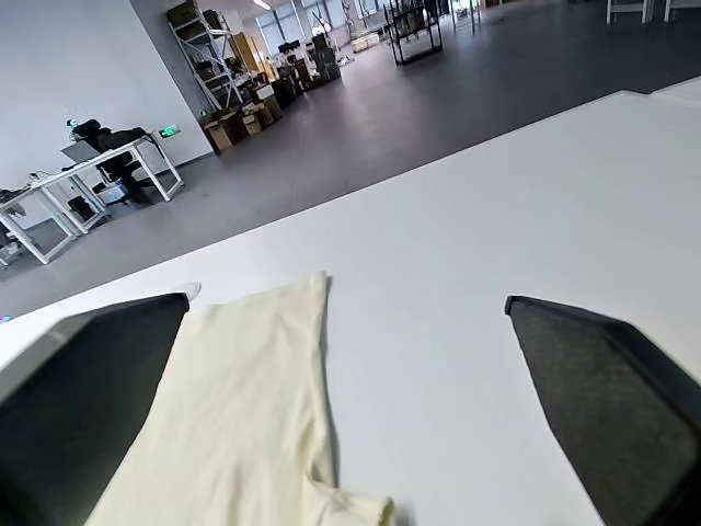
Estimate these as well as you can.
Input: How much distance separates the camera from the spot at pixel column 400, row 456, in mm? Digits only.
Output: 196
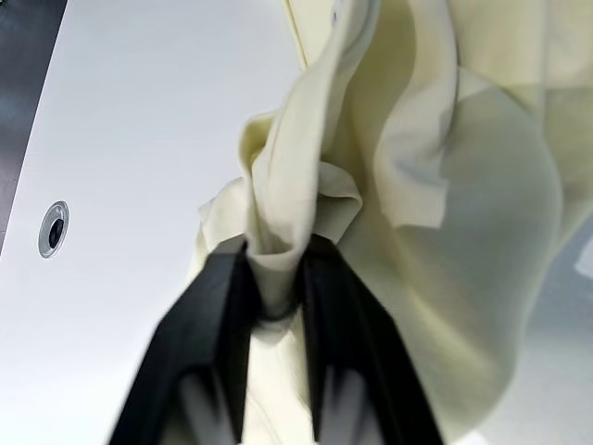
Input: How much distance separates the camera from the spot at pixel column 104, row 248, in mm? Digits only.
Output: 255
